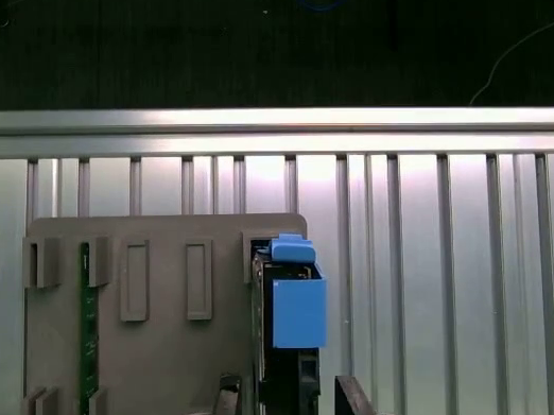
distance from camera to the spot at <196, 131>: 32.1cm
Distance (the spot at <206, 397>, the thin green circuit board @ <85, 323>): 10.2cm
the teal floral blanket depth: teal floral blanket not found
